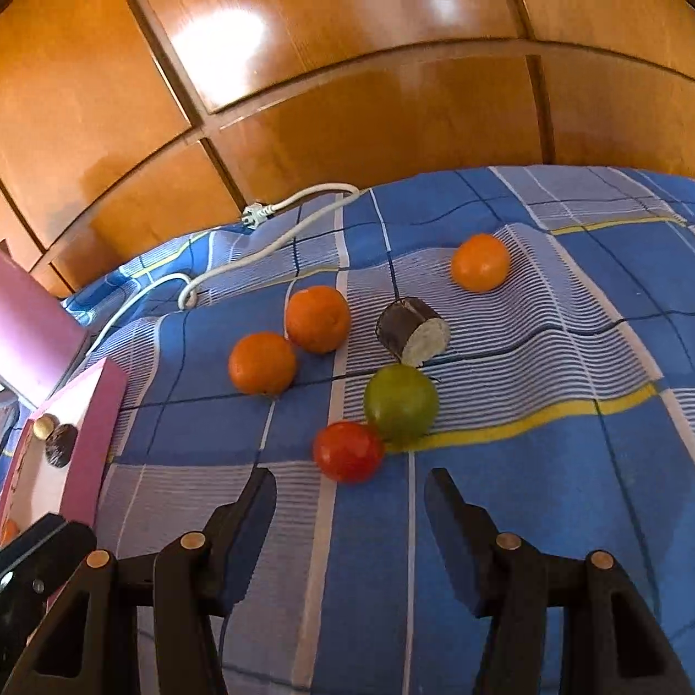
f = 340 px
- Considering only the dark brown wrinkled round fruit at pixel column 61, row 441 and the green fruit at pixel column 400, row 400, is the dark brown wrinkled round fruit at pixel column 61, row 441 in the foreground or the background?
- The background.
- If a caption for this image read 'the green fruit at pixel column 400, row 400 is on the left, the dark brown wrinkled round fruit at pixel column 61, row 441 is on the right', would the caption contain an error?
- Yes.
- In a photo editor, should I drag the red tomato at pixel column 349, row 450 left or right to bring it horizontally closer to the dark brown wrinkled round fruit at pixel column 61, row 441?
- Left.
